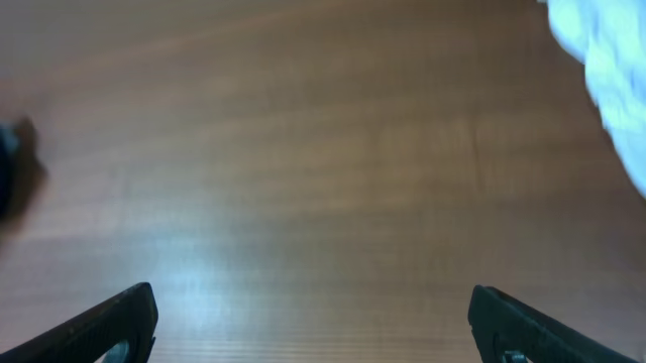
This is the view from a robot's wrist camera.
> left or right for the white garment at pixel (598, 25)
right
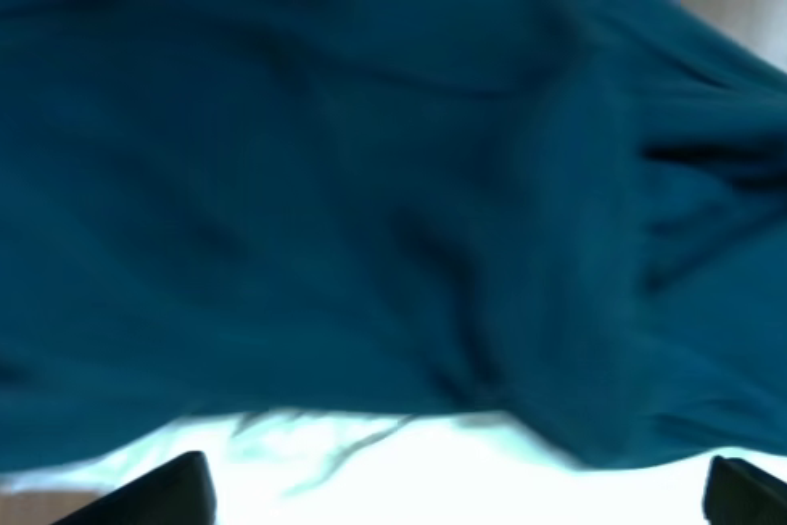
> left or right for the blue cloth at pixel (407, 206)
left
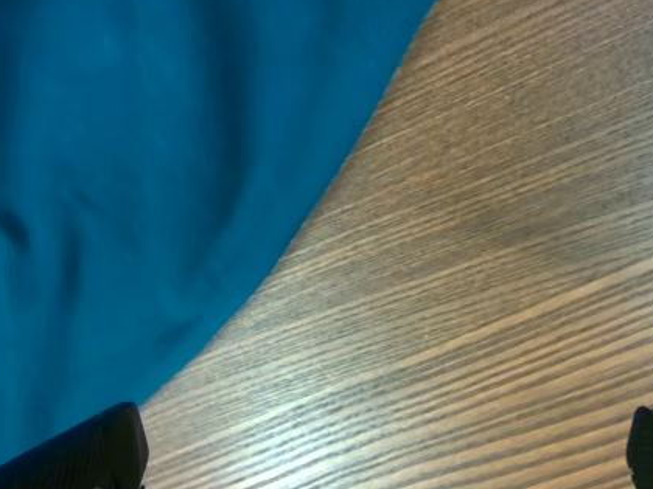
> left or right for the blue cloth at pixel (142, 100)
left
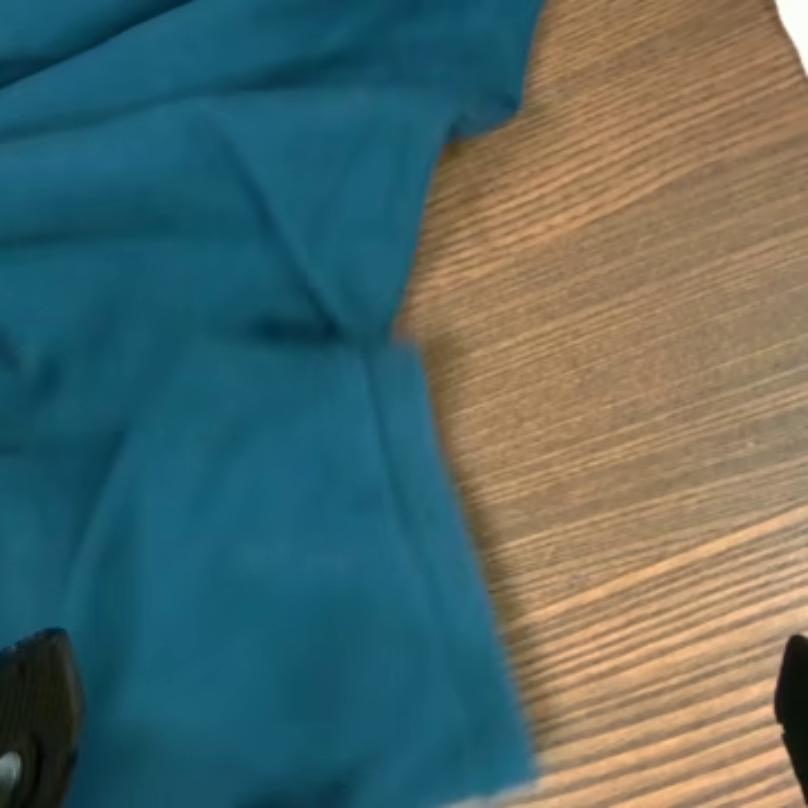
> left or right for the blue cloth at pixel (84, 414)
left
